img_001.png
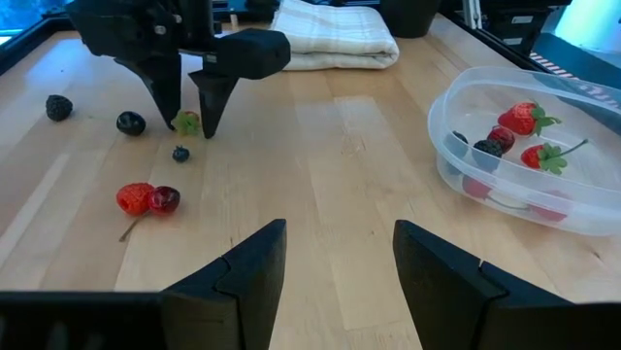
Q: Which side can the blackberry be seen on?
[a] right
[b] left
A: a
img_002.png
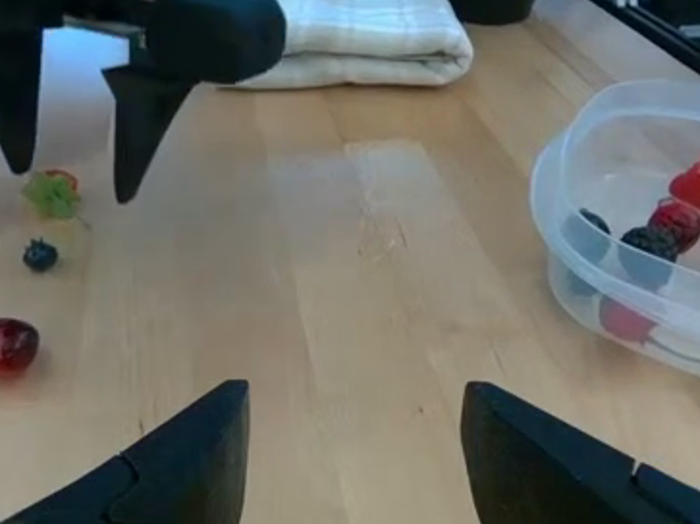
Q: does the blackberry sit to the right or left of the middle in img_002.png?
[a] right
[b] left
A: a
